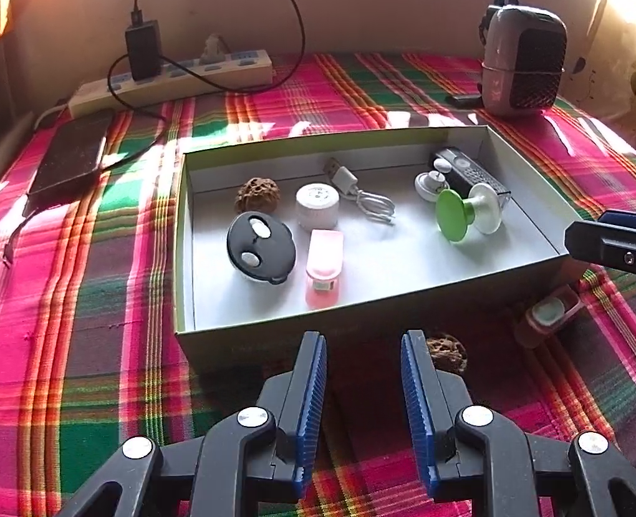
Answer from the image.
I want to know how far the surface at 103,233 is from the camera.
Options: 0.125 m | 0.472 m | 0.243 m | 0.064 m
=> 0.243 m
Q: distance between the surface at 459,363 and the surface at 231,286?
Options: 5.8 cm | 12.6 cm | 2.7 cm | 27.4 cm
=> 12.6 cm
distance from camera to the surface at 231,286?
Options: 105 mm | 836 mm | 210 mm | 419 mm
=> 210 mm
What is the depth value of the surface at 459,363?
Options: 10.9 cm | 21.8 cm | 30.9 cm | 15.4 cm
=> 15.4 cm
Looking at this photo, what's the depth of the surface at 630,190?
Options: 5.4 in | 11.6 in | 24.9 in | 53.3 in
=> 11.6 in
